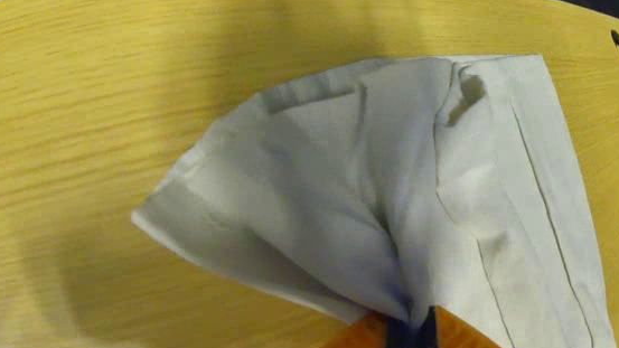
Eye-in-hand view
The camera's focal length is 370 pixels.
What depth would a depth sensor at the camera report for the point at x=363, y=86? Answer: The range from the camera to the point at x=363, y=86 is 140 mm.
For this image, determine the depth of the point at x=337, y=246. Answer: The camera's distance to the point at x=337, y=246 comes out to 127 mm.
Distance of the point at x=376, y=241 from the lens? Answer: Looking through the camera, the point at x=376, y=241 is about 130 mm away.
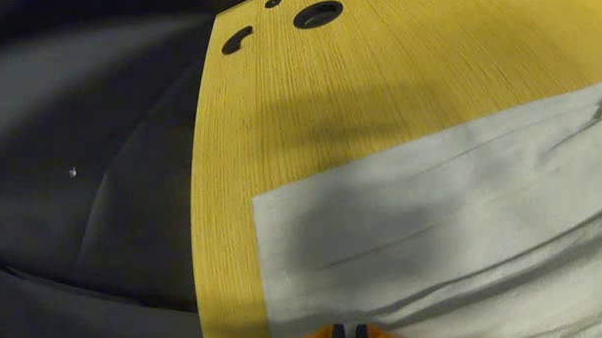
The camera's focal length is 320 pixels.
What depth would a depth sensor at the camera report for the point at x=577, y=232? Answer: The range from the camera to the point at x=577, y=232 is 109 mm.
For this image, determine the depth of the point at x=240, y=328. Answer: The camera's distance to the point at x=240, y=328 comes out to 169 mm.
Distance of the point at x=417, y=241 from the lens? Answer: Looking through the camera, the point at x=417, y=241 is about 149 mm away.
